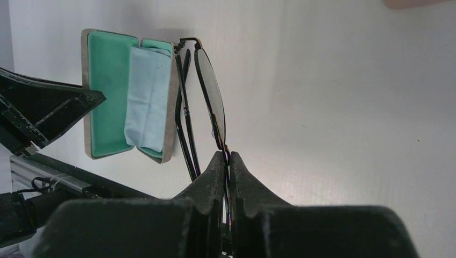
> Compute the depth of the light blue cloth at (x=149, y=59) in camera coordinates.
Maybe 29.3 cm.
